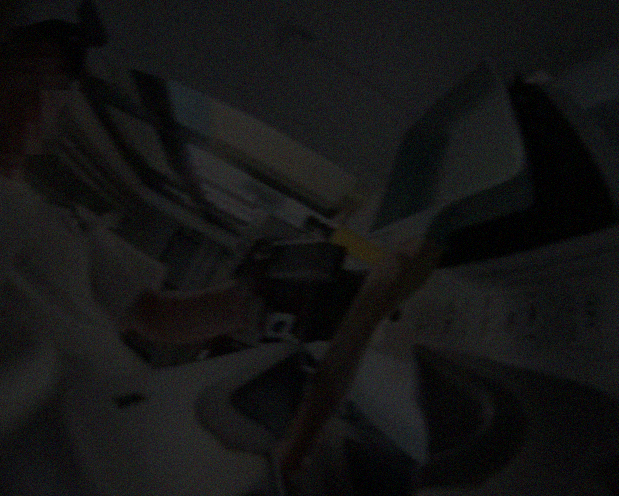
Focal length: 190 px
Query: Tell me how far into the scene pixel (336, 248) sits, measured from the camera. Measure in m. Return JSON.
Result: {"estimate_m": 0.13}
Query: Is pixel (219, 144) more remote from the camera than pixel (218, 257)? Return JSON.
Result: {"estimate": false}
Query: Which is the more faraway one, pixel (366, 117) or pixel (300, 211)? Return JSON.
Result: {"estimate": "pixel (300, 211)"}
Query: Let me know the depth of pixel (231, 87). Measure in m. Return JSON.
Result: {"estimate_m": 0.67}
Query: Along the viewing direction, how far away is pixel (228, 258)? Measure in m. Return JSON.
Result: {"estimate_m": 5.30}
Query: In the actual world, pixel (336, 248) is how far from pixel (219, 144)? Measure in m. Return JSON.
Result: {"estimate_m": 1.91}
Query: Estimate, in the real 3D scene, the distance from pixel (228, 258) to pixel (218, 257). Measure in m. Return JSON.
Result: {"estimate_m": 0.44}
